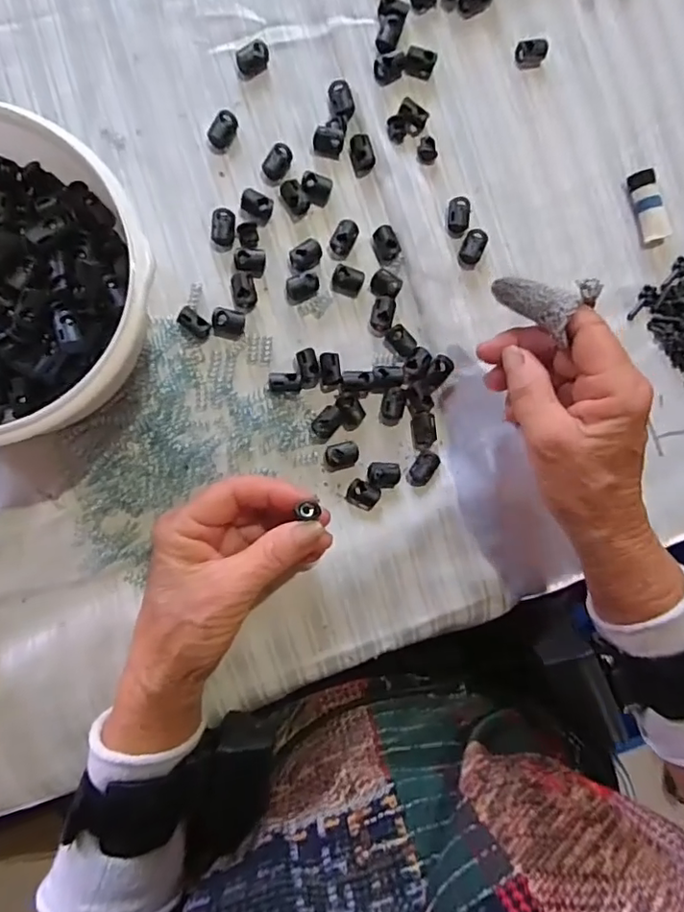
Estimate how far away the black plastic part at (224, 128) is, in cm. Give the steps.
Edge pixels: (233, 113), (212, 149)
Physical size ≈ 2.6 cm
Size in pixels = √((233 − 212)² + (149 − 113)²) = 42 px
Focal length ≈ 560 px
Depth = focal length × physical size / size in pixels = 560 × 2.6 / 42 = 34.7 cm
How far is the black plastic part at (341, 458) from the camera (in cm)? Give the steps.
Edge pixels: (323, 461), (359, 452)
Physical size ≈ 2.3 cm
Size in pixels = √((359 − 323)² + (461 − 452)²) = 37 px
Depth = focal length × physical size / size in pixels = 560 × 2.3 / 37 = 34.8 cm
